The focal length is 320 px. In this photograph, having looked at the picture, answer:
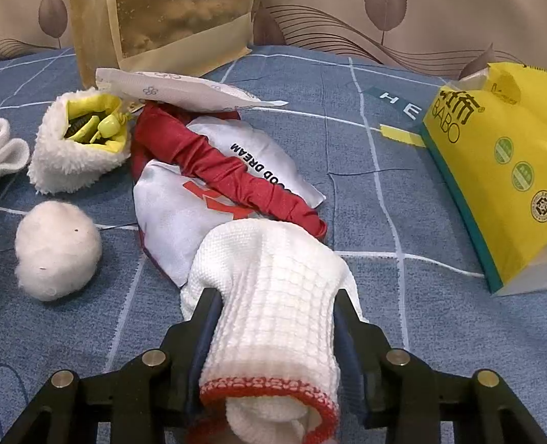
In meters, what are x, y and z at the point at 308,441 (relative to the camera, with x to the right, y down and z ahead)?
(0.009, 0.058, 0.068)

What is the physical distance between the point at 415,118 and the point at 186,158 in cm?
20.4

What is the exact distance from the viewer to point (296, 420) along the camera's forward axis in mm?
69

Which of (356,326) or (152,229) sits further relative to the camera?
(152,229)

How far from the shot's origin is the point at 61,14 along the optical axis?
0.967 ft

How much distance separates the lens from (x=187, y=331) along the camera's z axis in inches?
3.36

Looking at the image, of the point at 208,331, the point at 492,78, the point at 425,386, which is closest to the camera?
the point at 425,386

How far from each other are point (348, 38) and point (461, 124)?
0.717ft

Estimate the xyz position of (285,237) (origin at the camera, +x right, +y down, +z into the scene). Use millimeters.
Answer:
(4, 5, 109)

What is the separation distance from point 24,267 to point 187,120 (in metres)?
0.109

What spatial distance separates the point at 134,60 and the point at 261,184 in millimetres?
149

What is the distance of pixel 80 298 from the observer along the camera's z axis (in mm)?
121

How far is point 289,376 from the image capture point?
0.070 metres

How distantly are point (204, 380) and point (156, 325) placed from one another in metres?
0.056

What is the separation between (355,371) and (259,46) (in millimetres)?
349

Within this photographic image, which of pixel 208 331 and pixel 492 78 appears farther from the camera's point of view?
pixel 492 78

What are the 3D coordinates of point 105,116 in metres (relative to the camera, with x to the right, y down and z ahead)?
(-0.097, -0.061, 0.155)

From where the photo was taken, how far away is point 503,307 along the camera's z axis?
135mm

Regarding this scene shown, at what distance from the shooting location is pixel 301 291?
3.74 inches

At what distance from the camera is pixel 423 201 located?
0.183 metres

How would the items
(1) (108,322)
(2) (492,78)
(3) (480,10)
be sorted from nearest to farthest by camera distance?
(1) (108,322) → (2) (492,78) → (3) (480,10)

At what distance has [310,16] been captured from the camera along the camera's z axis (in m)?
0.306

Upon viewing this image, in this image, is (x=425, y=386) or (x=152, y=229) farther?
(x=152, y=229)
